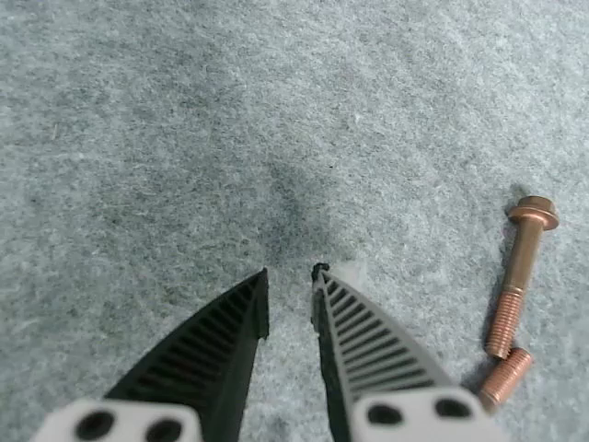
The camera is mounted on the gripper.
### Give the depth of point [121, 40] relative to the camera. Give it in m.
0.166 m.

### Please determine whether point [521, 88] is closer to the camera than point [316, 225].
No.

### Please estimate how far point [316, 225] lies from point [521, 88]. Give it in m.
0.136 m.

